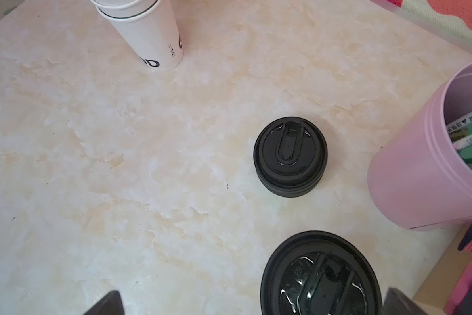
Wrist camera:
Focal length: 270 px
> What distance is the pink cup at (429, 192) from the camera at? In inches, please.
About 8.9 inches
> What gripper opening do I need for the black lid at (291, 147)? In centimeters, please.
About 8.6 centimeters
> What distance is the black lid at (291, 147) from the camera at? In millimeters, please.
About 308 millimeters
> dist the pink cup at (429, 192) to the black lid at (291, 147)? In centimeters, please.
About 13.8 centimeters
